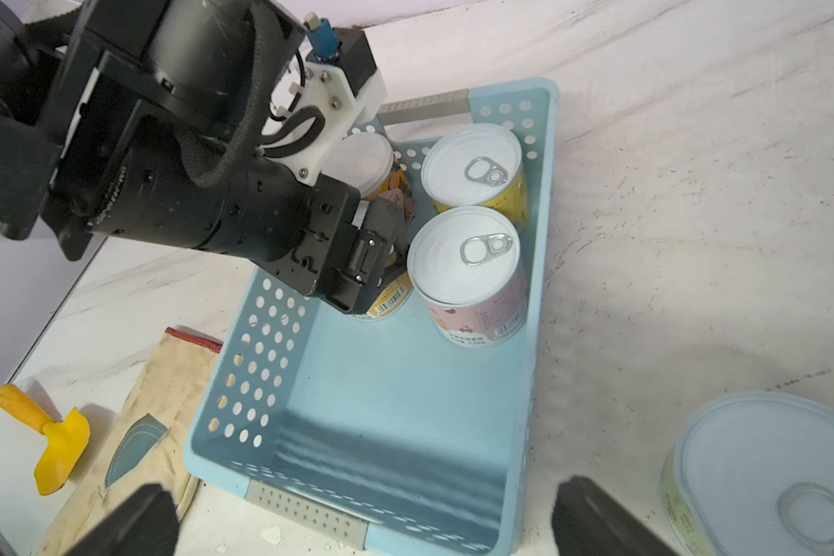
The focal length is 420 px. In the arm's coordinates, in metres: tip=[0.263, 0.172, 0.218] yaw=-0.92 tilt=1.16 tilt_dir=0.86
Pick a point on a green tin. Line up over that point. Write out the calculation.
Green tin: at (799, 508)
Going straight down, the gripper lands at: (480, 553)
Offset right in the image ~ 0.121 m
Offset up in the image ~ 0.012 m
Image right, in the arm's axes = (cos(yaw), sin(yaw)) = (cos(-0.92), sin(-0.92)) = (0.606, -0.796)
Image up, in the arm's axes = (-sin(yaw), cos(yaw)) = (0.796, 0.606)
Move = offset right * image right + offset up * image up = 0.121 * (0.606, -0.796) + 0.012 * (0.796, 0.606) = (0.083, -0.089) m
Target = tip + move = (0.263, 0.172) + (0.083, -0.089) = (0.346, 0.083) m
Distance to move = sqrt(0.083**2 + (-0.089)**2) = 0.122 m
Already lined up (within 0.02 m)? 0.122 >= 0.02, so no
